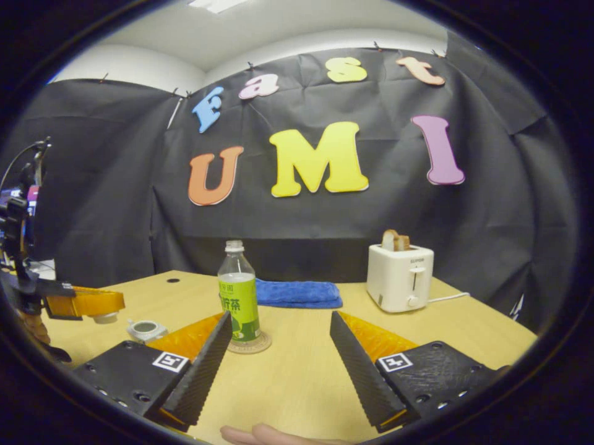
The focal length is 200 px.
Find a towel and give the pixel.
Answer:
(297, 293)

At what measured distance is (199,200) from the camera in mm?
933

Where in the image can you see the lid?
(103, 317)

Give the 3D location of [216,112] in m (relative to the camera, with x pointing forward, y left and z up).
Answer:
(0.971, 0.446, 0.753)

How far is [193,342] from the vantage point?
0.079 metres

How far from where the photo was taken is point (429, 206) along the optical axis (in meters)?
0.618

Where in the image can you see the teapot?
[145,329]

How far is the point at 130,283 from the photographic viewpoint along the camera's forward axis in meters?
0.585

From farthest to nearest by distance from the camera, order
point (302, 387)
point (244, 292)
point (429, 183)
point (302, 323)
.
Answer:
point (429, 183) > point (302, 323) > point (244, 292) > point (302, 387)

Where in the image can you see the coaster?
(256, 346)

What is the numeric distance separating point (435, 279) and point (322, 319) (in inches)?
19.43

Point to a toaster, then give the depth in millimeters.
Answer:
[399, 278], 384 millimeters

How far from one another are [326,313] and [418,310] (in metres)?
0.227

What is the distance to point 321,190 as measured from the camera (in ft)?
2.434

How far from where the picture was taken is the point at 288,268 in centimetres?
76.7

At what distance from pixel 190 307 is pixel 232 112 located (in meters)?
1.067

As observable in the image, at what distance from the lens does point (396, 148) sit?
65.4 cm

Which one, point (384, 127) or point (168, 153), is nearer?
point (384, 127)

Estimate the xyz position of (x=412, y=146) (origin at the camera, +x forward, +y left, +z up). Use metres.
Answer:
(0.632, -0.437, 0.334)

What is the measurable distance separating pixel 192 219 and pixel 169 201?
22.4 centimetres

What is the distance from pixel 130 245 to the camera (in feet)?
2.563

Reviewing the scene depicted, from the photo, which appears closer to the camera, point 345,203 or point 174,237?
point 345,203

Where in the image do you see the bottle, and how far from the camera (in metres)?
[238, 293], 0.269 metres
